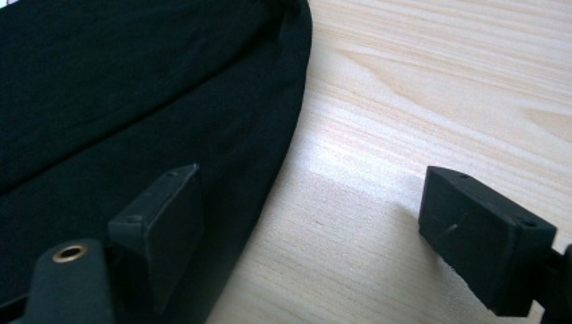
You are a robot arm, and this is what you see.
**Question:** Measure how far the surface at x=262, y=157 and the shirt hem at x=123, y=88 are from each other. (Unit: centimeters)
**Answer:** 7.6

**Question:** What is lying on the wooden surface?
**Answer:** A dark cloth

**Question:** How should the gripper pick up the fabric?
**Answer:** Pinch a fold or edge of it gently between the fingers and lift slowly so it doesn't slip.

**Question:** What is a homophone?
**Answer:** A homophone is a word that sounds the same as another word but has a different meaning, and often a different spelling.

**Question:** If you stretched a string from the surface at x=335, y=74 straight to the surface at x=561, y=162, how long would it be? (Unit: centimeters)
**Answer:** 10.0

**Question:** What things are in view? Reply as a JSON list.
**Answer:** ["dark cloth", "light wooden surface", "black gripper fingers"]

